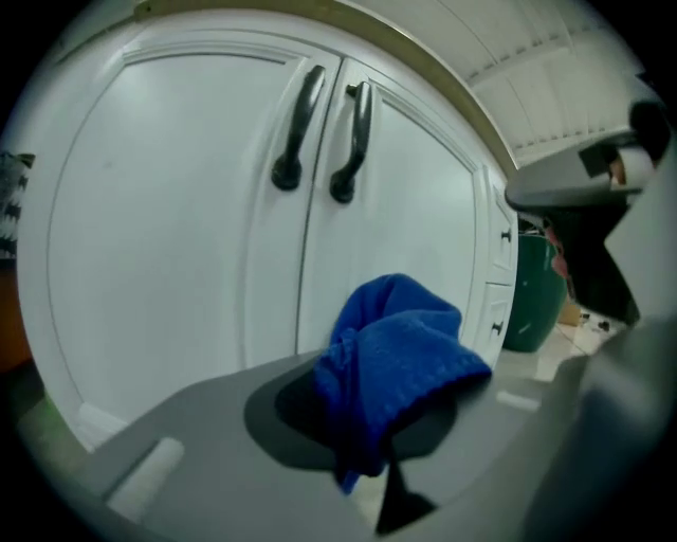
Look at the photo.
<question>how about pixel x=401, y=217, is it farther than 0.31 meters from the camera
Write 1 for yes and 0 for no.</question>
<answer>0</answer>
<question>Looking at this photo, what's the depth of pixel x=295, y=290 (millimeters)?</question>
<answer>96 millimeters or so.</answer>
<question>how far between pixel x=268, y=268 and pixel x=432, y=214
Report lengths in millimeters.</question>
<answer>The distance is about 162 millimeters.</answer>
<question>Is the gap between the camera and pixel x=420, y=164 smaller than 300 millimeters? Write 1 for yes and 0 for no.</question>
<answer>1</answer>
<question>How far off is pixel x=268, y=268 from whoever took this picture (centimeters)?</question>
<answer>Depth: 8.9 centimeters.</answer>
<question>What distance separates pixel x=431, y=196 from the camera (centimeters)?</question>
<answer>Estimated at 14.8 centimeters.</answer>
